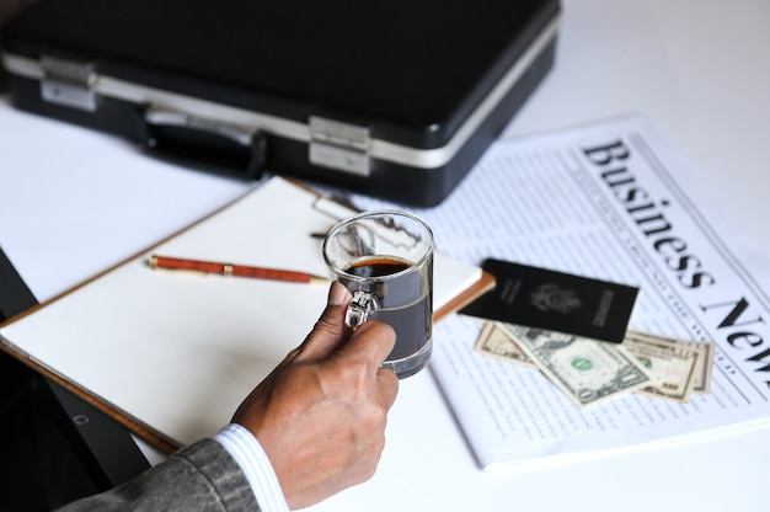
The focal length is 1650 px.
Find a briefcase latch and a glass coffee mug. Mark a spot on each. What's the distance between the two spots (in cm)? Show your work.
Briefcase latch: pixel (340, 145), depth ≈ 135.7 cm
Glass coffee mug: pixel (388, 280), depth ≈ 113.4 cm
Difference in the image plane ≈ 11.4 cm
Depth difference = 135.7 − 113.4 = 22.3 cm
Total distance = √(difference in the image plane² + depth difference²) = √(11.4² + 22.3²) = 25.0 cm
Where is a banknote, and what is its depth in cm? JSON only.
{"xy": [581, 364], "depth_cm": 120.3}
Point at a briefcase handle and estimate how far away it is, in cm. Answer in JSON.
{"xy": [202, 143], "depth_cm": 142.0}
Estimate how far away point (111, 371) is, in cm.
118.7
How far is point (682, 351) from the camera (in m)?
1.22
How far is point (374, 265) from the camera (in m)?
1.18
